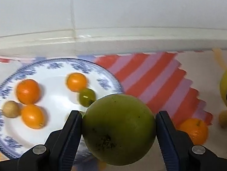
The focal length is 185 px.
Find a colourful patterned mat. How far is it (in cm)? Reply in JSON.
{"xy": [151, 80], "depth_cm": 32.6}
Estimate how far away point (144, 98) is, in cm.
29.1
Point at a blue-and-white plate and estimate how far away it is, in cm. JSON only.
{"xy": [1, 92], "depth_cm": 26.6}
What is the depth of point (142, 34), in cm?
36.7
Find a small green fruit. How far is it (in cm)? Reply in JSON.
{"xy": [87, 96], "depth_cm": 25.7}
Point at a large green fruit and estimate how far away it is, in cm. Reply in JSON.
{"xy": [119, 143], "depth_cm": 9.9}
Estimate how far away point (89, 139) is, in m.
0.106
